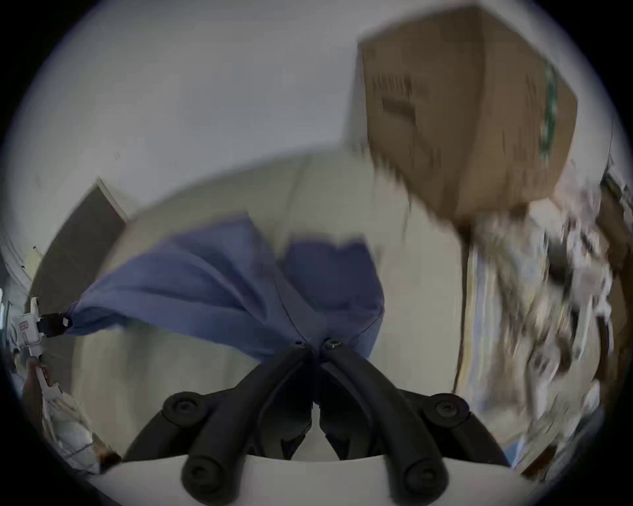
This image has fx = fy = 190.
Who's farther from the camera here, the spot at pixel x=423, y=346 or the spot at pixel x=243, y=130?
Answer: the spot at pixel x=243, y=130
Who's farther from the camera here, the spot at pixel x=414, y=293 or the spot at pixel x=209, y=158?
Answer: the spot at pixel x=209, y=158
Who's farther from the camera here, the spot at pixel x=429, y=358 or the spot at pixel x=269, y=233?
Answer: the spot at pixel x=269, y=233
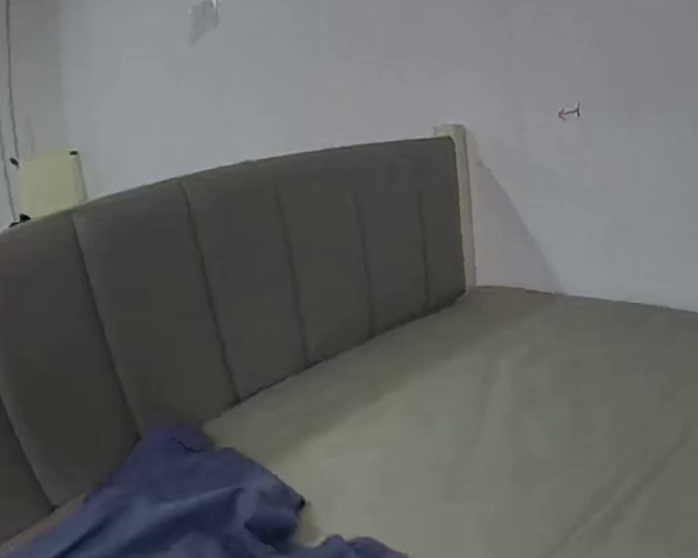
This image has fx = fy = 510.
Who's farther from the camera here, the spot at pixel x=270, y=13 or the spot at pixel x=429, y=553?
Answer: the spot at pixel x=270, y=13
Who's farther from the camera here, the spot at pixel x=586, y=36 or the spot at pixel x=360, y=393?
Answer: the spot at pixel x=586, y=36
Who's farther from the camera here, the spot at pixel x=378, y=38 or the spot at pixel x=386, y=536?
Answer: the spot at pixel x=378, y=38
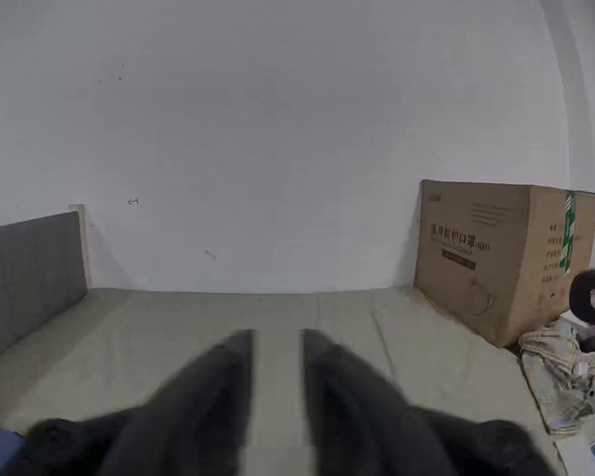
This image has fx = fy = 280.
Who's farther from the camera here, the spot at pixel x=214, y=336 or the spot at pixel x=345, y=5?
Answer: the spot at pixel x=345, y=5
